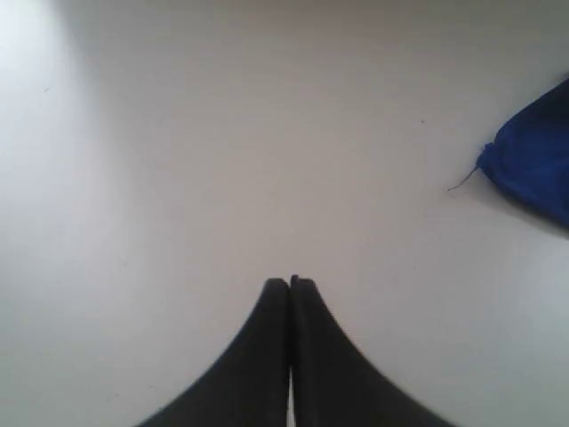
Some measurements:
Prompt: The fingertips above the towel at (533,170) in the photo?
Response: no

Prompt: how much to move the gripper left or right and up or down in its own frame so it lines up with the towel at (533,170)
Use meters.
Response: right: 0.183 meters / down: 0.026 meters

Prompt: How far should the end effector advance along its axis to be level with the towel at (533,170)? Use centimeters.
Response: 21.0 centimeters

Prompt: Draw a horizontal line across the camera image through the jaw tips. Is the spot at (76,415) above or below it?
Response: below

